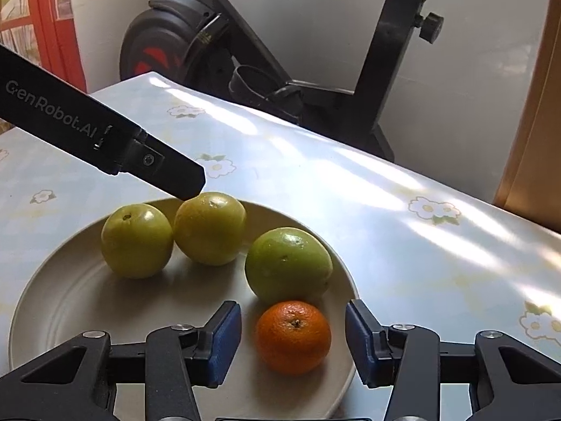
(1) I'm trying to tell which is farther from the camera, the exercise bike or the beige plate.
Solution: the exercise bike
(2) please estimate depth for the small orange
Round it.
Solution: 19 cm
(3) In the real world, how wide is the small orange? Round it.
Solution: 4 cm
